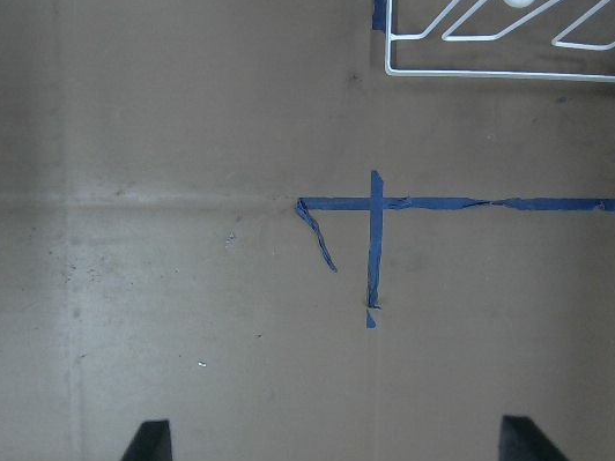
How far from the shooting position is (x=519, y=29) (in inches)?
16.73

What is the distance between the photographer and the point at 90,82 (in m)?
0.423

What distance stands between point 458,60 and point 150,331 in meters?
0.329

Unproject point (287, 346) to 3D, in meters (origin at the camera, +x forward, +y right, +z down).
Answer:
(0.444, -0.017, 0.096)

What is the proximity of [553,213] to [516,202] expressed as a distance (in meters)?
0.031

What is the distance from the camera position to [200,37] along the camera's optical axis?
0.422 meters

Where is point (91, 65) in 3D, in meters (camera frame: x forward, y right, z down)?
(0.422, -0.171, -0.131)

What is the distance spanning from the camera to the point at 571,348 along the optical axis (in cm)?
44.8

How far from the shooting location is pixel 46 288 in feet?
1.431

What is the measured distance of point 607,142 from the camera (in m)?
0.435

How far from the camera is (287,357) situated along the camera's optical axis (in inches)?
17.50

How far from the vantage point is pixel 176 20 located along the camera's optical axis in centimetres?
42.1

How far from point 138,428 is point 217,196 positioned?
0.678 ft

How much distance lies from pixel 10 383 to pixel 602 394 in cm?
49.5

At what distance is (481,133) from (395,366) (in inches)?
7.93

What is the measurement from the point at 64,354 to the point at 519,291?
37.9cm

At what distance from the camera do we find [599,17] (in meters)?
0.425

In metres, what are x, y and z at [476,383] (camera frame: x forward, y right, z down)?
(0.449, 0.140, 0.127)
